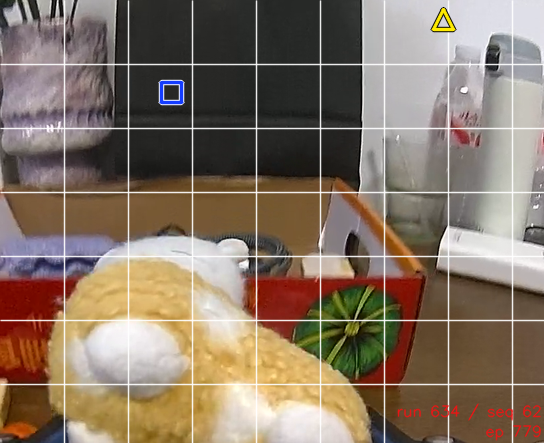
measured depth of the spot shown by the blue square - 498mm
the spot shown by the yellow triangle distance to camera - 571mm
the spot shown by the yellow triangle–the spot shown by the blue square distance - 354mm
